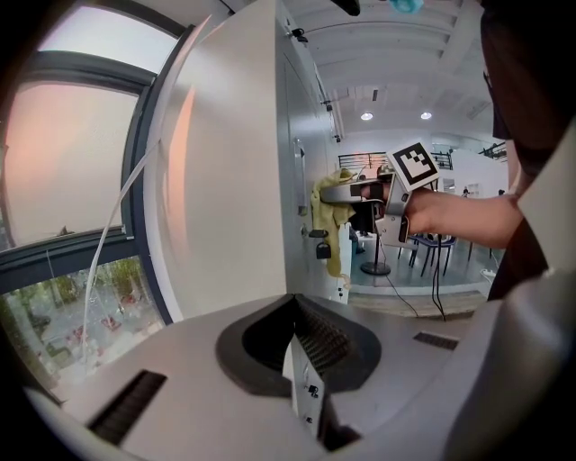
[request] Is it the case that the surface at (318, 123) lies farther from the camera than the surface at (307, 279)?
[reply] Yes
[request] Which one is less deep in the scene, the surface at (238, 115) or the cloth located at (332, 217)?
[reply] surface at (238, 115)
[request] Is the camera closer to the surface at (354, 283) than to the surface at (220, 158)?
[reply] No
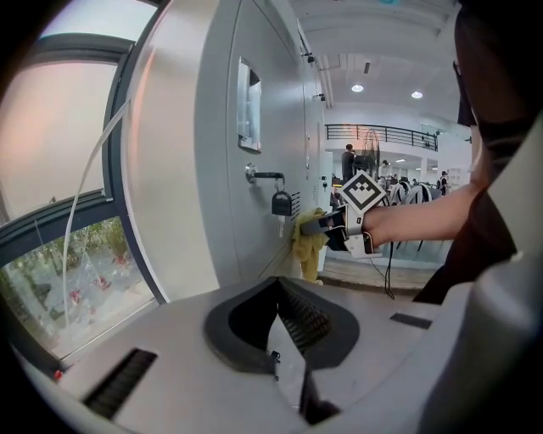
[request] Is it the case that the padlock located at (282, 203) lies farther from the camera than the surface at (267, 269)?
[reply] No
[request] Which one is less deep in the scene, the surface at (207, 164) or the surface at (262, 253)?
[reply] surface at (207, 164)
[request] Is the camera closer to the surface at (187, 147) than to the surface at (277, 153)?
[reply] Yes
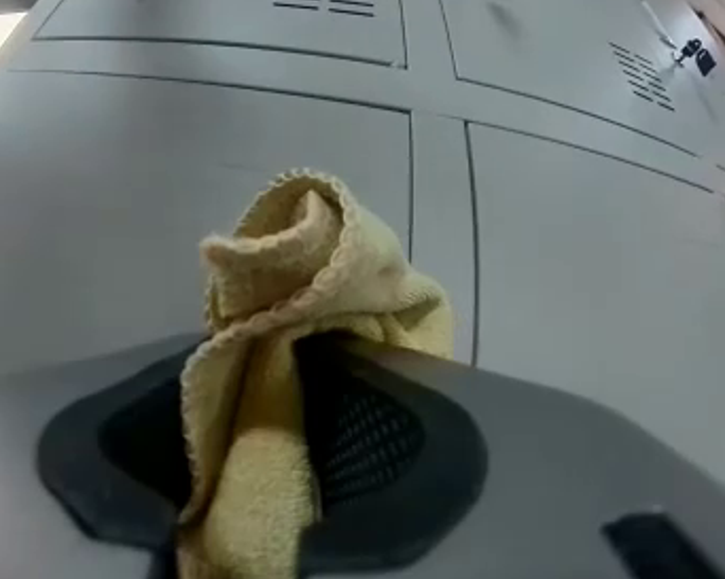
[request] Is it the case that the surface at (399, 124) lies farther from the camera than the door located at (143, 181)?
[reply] Yes
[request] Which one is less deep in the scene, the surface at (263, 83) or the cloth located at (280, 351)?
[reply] cloth located at (280, 351)
